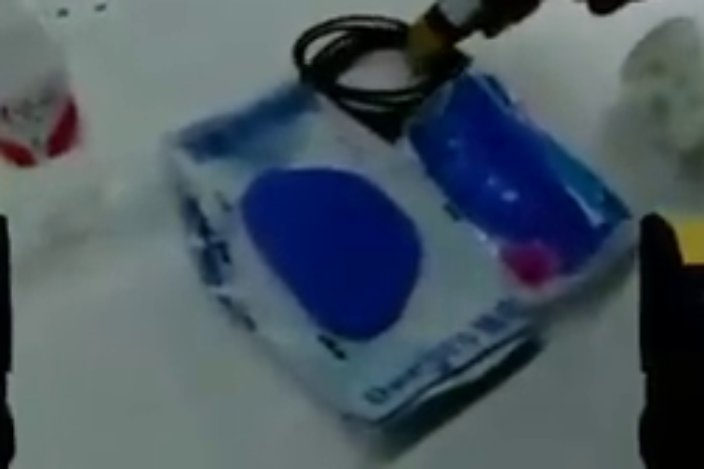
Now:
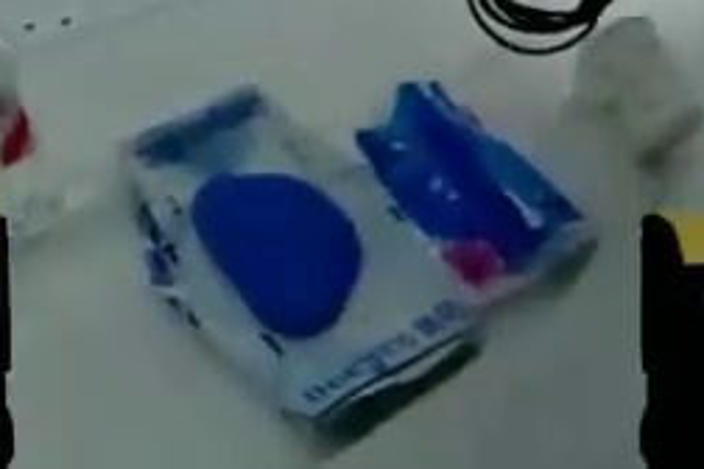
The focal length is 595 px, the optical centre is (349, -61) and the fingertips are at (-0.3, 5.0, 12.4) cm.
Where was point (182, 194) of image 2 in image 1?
[232, 189]
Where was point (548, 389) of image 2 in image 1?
[606, 388]
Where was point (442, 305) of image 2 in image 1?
[503, 305]
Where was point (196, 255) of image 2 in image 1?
[248, 253]
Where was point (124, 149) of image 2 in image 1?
[170, 142]
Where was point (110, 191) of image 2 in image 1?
[156, 185]
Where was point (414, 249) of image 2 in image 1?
[472, 248]
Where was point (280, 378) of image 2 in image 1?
[340, 380]
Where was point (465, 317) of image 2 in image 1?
[526, 317]
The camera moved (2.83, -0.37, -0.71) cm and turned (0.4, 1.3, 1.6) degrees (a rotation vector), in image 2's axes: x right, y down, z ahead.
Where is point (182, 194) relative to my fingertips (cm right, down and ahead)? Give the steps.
Match in image 1: (232, 189)
Lens distortion: too large to triangulate
Depth ≈ 31.1 cm
Right of the camera ≈ -9.6 cm
Down from the camera ≈ 14.7 cm
Offset = (right, down, depth) − fingertips = (-9.6, 14.7, 31.1) − (-0.3, 5.0, 12.4) = (-9.3, 9.7, 18.7) cm
Would the fingertips close on that exact spot? no
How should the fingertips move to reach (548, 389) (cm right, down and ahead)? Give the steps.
Match in image 1: (606, 388)
Lens distortion: too large to triangulate
Depth ≈ 21.1 cm
Right of the camera ≈ 9.5 cm
Down from the camera ≈ 21.4 cm
Offset = (right, down, depth) − fingertips = (9.5, 21.4, 21.1) − (-0.3, 5.0, 12.4) = (9.8, 16.4, 8.7) cm
Would the fingertips close on that exact spot? no
